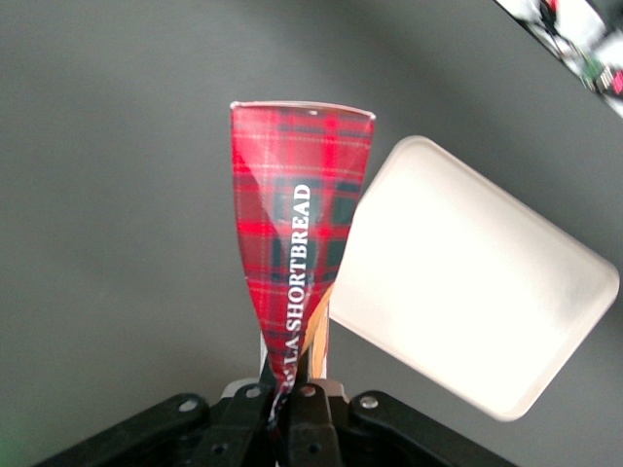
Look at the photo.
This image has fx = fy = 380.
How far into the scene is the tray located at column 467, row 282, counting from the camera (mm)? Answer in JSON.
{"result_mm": 517}
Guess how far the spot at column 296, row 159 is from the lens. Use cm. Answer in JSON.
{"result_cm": 10.0}
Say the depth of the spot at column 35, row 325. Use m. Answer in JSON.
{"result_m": 0.505}
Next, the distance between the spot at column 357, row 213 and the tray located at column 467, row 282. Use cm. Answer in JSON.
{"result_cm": 18.1}
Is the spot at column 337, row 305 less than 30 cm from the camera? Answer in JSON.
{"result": false}
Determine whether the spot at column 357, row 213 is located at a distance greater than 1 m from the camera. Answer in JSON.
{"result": false}
